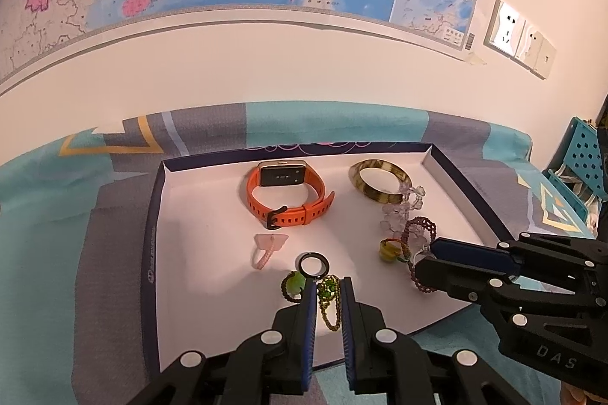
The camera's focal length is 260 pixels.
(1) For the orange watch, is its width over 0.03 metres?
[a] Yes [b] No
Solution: [a] Yes
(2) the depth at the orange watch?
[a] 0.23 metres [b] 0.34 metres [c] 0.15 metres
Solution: [a] 0.23 metres
